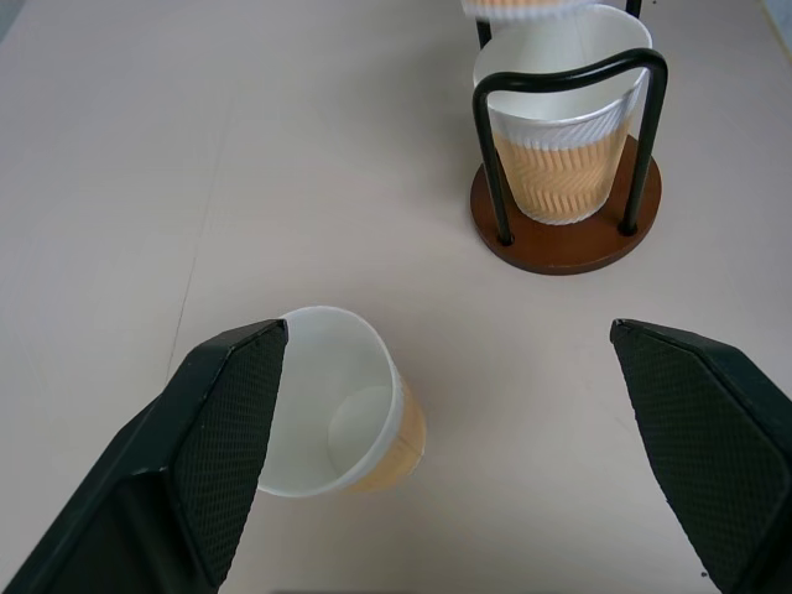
1. What width must the gripper clear to close on the holder near (584,246)? (in millimeters) No need to be exact. Answer in JSON.
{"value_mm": 78}
2. Give me the depth of the holder near (584,246). (in millimeters) No need to be exact. Answer in JSON.
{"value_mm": 263}
